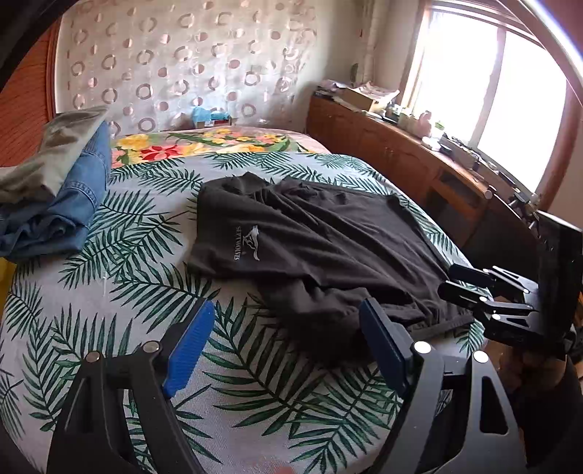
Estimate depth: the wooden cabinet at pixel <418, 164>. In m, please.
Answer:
1.181 metres
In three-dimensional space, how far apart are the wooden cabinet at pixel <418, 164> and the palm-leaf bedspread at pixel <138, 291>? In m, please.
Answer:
1.508 metres
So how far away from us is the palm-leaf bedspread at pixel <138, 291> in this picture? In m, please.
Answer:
0.172 metres
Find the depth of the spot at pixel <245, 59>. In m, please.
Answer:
1.422 metres
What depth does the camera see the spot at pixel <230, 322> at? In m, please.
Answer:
0.175 metres
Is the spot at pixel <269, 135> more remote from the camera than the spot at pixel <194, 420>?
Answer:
Yep
